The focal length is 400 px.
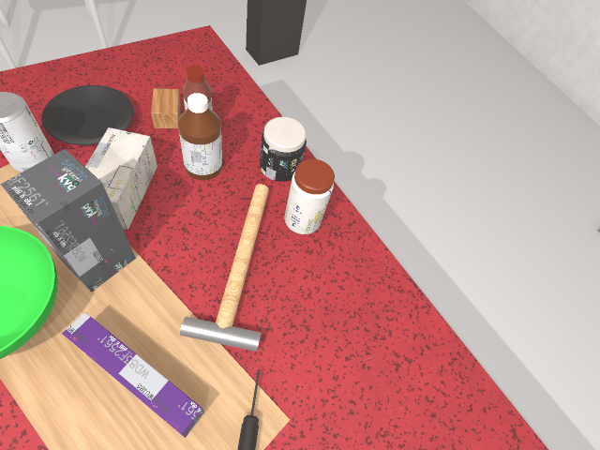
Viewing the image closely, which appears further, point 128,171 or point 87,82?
point 87,82

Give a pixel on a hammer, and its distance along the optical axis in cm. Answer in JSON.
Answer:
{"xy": [233, 288], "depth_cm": 59.6}

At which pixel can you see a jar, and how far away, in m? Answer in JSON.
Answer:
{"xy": [282, 148], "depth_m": 0.672}

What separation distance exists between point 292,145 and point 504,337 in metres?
1.187

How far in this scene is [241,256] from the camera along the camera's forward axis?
2.053ft

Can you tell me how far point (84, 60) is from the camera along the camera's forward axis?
0.845 metres

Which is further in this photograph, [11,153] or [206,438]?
[11,153]

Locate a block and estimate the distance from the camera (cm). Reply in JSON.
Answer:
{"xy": [165, 108], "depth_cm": 75.1}

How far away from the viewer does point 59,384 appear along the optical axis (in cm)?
52.0

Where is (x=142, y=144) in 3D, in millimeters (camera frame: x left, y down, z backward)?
(255, -129, -647)

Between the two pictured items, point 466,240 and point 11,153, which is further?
point 466,240

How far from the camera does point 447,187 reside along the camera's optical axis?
5.794 ft

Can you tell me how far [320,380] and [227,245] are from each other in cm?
25.7

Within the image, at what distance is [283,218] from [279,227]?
1.9 centimetres

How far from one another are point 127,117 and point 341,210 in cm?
44.1

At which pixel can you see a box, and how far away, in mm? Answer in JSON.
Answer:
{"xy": [135, 374], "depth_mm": 497}

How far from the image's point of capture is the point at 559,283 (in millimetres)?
1583

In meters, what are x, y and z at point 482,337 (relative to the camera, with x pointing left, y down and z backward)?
(-0.643, 0.399, -1.414)

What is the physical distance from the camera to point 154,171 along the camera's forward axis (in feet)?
2.338

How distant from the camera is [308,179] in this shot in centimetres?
59.2

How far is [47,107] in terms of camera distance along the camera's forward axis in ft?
2.406
